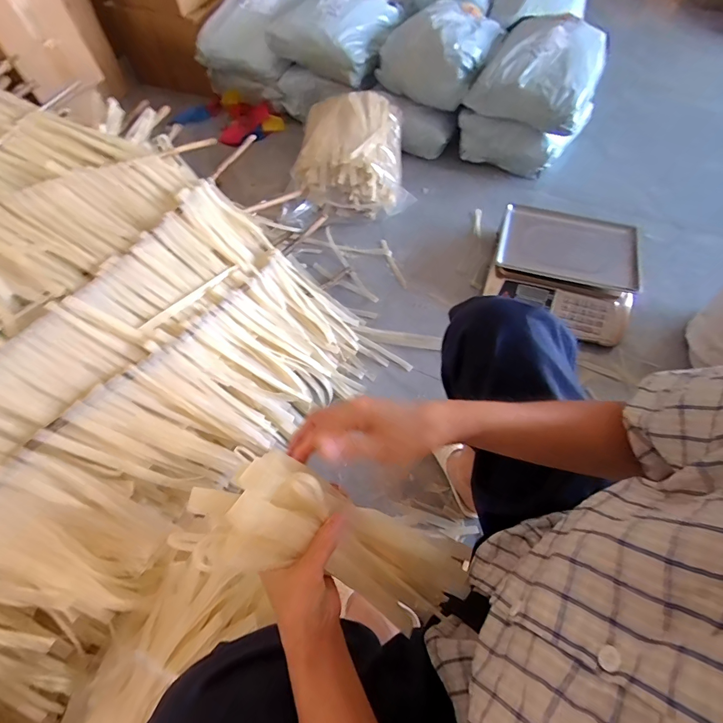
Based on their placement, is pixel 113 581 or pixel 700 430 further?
pixel 113 581

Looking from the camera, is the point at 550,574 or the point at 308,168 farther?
the point at 308,168

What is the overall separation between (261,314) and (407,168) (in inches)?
34.12

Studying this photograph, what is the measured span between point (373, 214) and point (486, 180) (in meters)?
0.435

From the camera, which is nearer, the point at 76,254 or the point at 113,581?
the point at 113,581

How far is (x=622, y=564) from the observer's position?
0.225 metres

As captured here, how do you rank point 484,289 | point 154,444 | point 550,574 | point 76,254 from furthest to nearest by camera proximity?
point 484,289 > point 76,254 > point 154,444 > point 550,574

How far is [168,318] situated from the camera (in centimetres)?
74.5

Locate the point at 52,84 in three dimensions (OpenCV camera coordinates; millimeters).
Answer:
(-819, -735, 1022)

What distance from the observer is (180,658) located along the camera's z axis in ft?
1.613

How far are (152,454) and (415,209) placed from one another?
0.952m

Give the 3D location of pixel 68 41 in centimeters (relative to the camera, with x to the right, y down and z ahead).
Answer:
(-77.3, -84.5, 101.5)

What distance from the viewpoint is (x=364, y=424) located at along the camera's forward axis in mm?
312

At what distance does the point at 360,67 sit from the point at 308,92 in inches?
9.00

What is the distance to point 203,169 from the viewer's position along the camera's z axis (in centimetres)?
142.6

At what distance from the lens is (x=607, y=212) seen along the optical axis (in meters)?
1.148

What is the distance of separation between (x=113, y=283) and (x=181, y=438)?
317 millimetres

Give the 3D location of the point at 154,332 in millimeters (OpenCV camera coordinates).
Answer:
(-390, -55, 724)

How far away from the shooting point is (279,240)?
102.9 cm

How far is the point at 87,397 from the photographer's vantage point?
2.025 ft

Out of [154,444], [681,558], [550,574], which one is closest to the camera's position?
[681,558]

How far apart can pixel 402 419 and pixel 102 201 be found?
0.835m

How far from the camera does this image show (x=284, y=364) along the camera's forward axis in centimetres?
82.9
